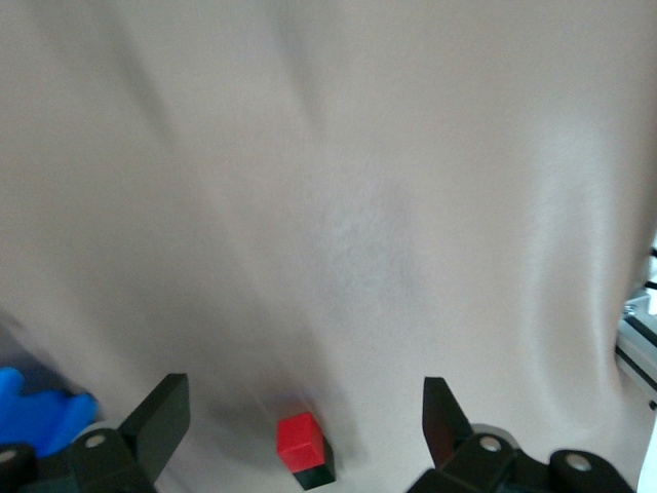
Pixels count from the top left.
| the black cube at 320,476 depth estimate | 15.2 inches. |
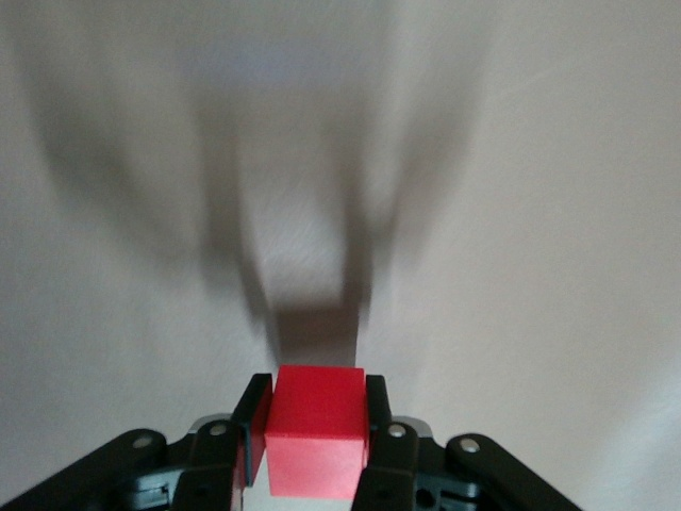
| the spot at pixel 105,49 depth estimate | 4.6 inches. |
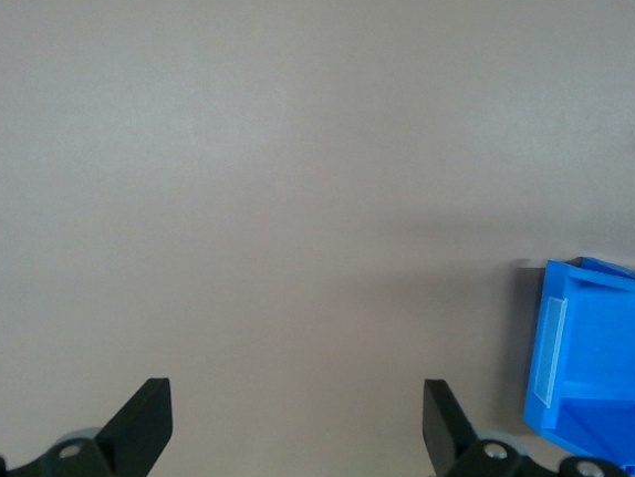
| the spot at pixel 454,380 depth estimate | 25.3 inches. |
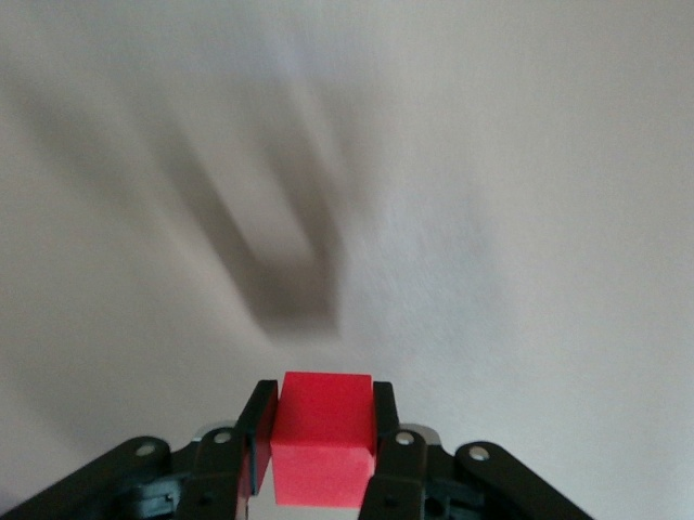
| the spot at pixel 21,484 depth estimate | 9.4 inches. |
